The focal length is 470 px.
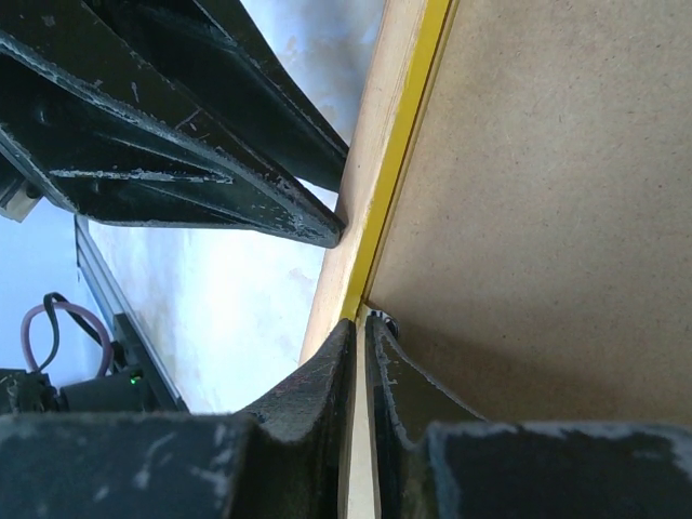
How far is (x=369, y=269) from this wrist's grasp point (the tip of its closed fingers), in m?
0.02

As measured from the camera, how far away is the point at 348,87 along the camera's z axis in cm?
16.3

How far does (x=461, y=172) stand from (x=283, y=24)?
4.55 inches

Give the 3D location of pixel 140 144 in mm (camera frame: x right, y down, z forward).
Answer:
(-51, -29, 120)

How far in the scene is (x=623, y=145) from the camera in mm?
88

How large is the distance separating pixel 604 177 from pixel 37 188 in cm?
14.7

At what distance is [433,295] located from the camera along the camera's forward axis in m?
0.13

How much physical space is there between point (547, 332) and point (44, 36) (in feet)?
0.40

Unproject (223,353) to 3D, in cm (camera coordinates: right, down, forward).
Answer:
(-7.4, 5.7, 28.9)

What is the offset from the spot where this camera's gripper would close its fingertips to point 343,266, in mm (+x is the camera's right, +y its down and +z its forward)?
(-6, -19, 0)

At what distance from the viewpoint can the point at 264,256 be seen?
23.0 centimetres

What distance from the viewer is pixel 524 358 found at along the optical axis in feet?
0.36

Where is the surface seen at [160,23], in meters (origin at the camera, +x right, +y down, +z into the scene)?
(-0.050, -0.064, 0.129)

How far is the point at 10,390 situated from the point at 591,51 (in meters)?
0.41

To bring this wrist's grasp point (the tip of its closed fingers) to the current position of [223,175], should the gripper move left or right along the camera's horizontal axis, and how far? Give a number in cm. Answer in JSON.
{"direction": "left", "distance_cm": 3.7}

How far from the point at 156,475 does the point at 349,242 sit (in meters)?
0.11

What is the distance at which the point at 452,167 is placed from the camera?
4.76 inches

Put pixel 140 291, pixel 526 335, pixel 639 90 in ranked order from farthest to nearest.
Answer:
1. pixel 140 291
2. pixel 526 335
3. pixel 639 90

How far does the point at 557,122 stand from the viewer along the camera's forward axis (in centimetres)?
9.8

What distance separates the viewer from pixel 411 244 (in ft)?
0.45

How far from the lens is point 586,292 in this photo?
0.10 metres

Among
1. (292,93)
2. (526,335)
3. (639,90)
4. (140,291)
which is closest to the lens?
(639,90)

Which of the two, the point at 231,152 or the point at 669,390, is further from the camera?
the point at 231,152

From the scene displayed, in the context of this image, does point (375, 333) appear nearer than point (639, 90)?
No

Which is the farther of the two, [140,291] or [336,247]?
[140,291]

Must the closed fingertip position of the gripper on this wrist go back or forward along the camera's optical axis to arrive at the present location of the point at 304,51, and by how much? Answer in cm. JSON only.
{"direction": "forward", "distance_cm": 3.2}

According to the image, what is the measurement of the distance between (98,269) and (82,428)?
0.58 m
